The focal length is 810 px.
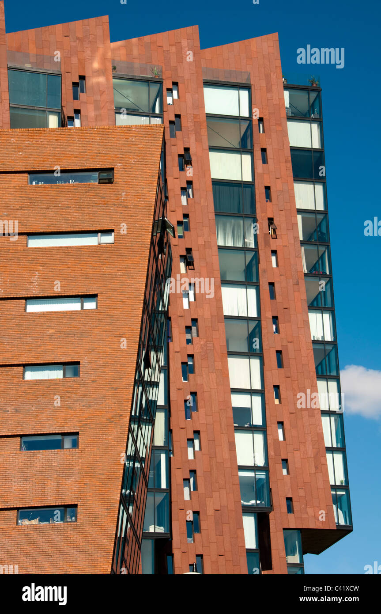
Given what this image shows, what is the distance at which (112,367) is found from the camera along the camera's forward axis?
28656 millimetres

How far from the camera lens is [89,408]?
28.0m

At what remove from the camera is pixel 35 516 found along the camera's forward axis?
26266 mm

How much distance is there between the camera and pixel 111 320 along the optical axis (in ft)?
96.7

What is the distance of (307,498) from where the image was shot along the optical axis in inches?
1789

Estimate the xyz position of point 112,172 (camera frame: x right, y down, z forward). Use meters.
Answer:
(-3.13, -5.37, 32.44)

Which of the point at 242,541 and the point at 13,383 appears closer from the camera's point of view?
the point at 13,383

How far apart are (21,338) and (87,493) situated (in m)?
6.34

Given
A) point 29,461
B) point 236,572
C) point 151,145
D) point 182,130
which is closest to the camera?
point 29,461

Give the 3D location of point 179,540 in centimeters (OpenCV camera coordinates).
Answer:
(-55, 1214, 4212)

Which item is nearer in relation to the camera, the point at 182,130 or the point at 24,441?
the point at 24,441

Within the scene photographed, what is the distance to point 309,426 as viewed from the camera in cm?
4669

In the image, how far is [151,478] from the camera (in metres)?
42.2

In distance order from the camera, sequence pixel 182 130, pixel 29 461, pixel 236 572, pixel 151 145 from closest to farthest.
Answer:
pixel 29 461 → pixel 151 145 → pixel 236 572 → pixel 182 130

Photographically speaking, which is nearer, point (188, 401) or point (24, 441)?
point (24, 441)

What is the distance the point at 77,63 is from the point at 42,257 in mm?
21136

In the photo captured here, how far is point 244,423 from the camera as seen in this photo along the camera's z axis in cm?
4634

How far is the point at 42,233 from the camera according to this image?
31234 mm

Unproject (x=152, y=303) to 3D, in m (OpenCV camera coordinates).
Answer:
(-1.60, -0.14, 34.22)

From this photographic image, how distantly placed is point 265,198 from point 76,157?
20848 millimetres

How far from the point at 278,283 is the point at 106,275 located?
2097 cm

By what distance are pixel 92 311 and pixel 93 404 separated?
362 cm

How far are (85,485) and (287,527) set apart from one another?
68.9 feet
